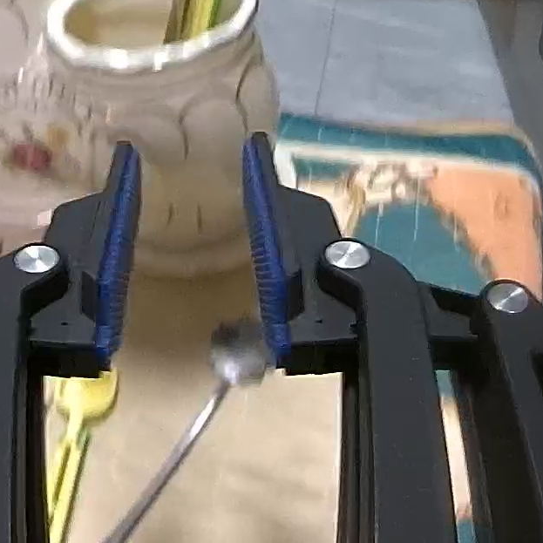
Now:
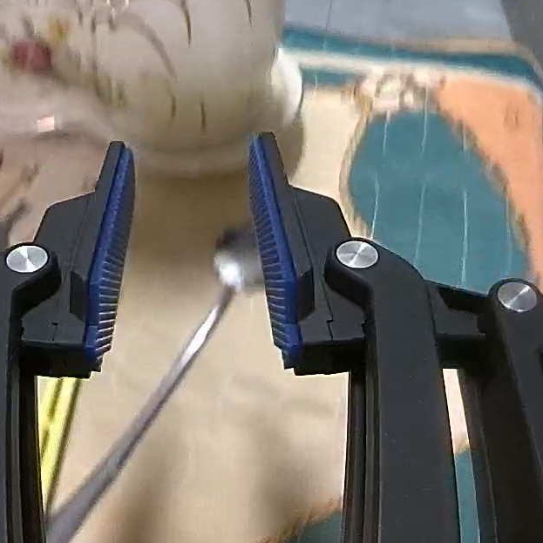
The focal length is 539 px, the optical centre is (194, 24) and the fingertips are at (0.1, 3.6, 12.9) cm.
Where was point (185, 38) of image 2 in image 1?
[181, 153]
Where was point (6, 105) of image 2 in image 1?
[5, 195]
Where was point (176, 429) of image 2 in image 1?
[174, 513]
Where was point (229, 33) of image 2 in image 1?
[225, 147]
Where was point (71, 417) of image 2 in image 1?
[74, 499]
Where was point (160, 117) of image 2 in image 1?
[157, 218]
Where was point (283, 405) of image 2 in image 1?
[277, 491]
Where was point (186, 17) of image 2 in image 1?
[183, 134]
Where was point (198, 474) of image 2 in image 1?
out of view
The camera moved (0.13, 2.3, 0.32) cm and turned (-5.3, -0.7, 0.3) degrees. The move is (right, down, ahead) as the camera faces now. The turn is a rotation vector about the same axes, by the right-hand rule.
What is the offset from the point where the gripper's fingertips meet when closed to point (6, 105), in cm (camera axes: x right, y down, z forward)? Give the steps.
Same point in image 1: (5, 195)
Lens distortion: too large to triangulate
Depth by eye ≈ 24.3 cm
Right of the camera ≈ -8.9 cm
Down from the camera ≈ 3.8 cm
Offset = (right, down, depth) - fingertips = (-8.9, 3.8, 24.3) - (0.1, 3.6, 12.9) = (-9.0, 0.2, 11.4) cm
Between the fingers? no
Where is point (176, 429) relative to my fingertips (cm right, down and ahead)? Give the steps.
Same point in image 1: (174, 513)
Lens distortion: too large to triangulate
Depth by eye ≈ 13.7 cm
Right of the camera ≈ -0.6 cm
Down from the camera ≈ 13.0 cm
Offset = (right, down, depth) - fingertips = (-0.6, 13.0, 13.7) - (0.1, 3.6, 12.9) = (-0.7, 9.4, 0.8) cm
Between the fingers? no
